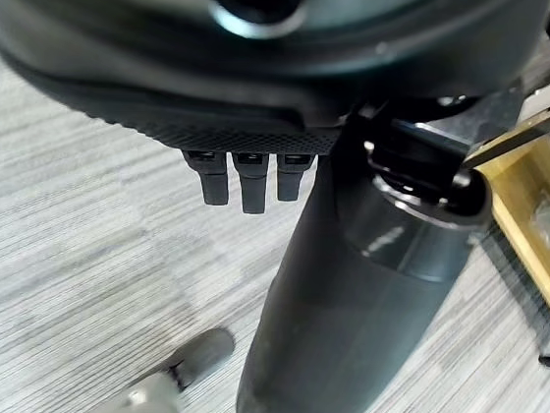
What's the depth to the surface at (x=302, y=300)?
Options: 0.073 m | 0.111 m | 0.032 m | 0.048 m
0.073 m
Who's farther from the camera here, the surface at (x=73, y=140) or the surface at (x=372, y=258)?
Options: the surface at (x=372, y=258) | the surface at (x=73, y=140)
the surface at (x=73, y=140)
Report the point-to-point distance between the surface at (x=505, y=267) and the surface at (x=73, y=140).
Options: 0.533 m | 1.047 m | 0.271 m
1.047 m
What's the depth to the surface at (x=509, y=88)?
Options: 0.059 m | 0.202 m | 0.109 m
0.059 m
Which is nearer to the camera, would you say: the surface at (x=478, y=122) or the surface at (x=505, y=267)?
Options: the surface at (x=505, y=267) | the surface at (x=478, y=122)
the surface at (x=478, y=122)
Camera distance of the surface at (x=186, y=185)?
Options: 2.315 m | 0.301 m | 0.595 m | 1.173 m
0.595 m
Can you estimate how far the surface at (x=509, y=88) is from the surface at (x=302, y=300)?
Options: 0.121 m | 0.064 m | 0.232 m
0.064 m
